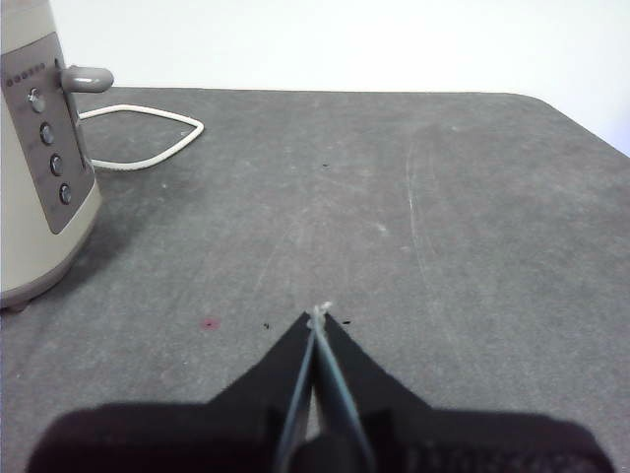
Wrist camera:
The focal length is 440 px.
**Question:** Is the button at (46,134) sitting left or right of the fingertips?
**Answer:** Left, no doubt.

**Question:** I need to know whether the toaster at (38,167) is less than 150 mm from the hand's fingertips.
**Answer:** No.

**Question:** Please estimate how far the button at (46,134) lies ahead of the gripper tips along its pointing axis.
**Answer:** 6.4 in.

